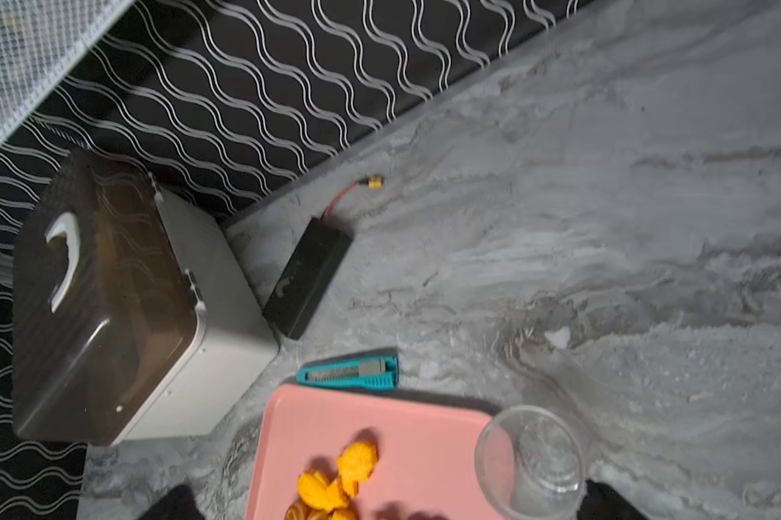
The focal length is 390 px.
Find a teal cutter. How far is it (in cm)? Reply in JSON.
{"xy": [369, 372], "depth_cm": 43.0}
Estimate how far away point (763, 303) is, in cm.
28.8
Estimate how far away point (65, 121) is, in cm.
50.9
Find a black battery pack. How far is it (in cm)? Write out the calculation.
Pixel: (323, 246)
Opposite edges: (278, 330), (332, 227)
Size in the image = sqrt((332 - 278)**2 + (330 - 227)**2) = 116 px
Real size ~ 14.2 cm
Distance = focal length * real size / size in the image = 390 * 14.2 / 116 = 47.7 cm
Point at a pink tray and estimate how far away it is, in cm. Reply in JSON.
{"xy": [424, 478], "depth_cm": 37.8}
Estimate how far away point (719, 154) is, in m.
0.33
